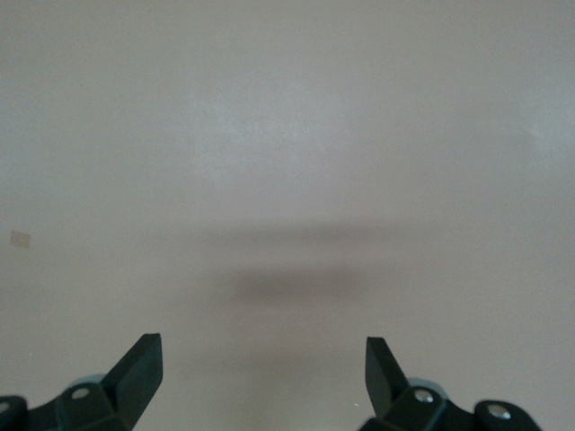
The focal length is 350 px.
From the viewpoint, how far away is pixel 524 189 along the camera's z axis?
57.7cm

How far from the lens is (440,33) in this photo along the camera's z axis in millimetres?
539

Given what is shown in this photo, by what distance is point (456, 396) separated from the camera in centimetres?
61.5

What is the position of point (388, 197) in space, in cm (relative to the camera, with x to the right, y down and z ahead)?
(16.1, -3.2, 56.7)

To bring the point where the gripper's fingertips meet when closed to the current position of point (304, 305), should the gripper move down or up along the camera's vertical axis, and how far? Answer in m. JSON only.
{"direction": "down", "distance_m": 0.089}

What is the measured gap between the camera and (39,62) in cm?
51.6

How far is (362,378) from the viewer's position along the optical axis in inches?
23.73

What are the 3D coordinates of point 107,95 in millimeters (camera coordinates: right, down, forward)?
(-278, -185, 526)

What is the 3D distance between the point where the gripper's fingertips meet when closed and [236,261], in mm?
411

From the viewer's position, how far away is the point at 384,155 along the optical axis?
0.558 meters

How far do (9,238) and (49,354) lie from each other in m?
0.201

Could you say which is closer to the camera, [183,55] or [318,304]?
[183,55]

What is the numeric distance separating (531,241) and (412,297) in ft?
0.739

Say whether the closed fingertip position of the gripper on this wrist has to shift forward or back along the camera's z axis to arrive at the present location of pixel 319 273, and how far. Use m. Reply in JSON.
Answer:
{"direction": "forward", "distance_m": 0.414}

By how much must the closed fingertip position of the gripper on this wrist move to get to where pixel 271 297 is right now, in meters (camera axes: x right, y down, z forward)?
(-0.019, 0.074, 0.414)

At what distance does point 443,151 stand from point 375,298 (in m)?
0.268

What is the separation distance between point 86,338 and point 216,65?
48.9cm

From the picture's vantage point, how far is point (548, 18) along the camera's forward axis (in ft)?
1.788

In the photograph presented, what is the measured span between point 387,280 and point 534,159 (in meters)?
0.315

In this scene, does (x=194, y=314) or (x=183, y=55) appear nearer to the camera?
(x=183, y=55)

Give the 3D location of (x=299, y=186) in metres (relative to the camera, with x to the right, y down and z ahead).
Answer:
(0.016, -0.049, 0.558)

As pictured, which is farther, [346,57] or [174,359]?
[174,359]

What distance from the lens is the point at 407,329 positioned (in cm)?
59.6

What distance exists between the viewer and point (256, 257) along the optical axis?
56.9 cm

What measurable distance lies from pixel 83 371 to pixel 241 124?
486mm
